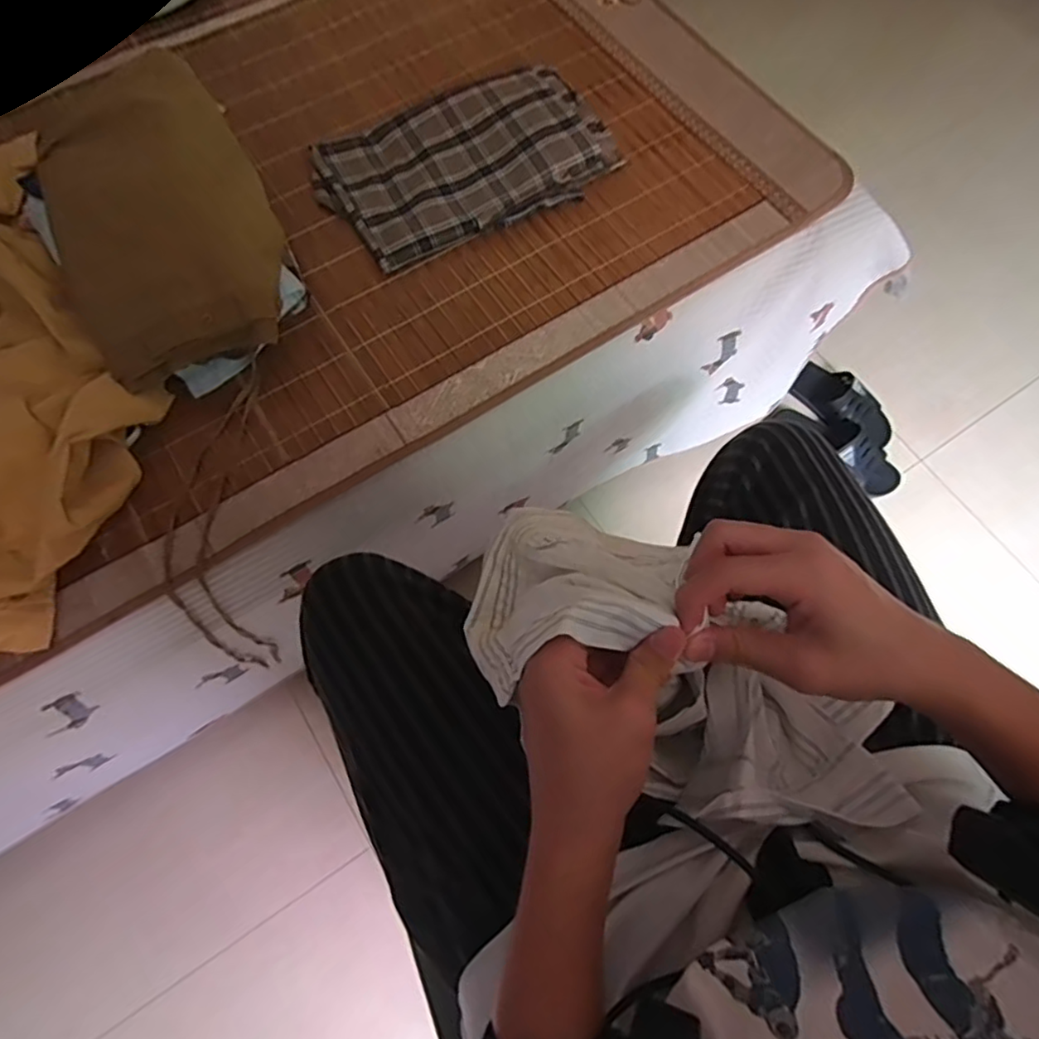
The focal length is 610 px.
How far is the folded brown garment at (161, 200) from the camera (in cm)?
62.0
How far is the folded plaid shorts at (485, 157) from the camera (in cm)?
74.2
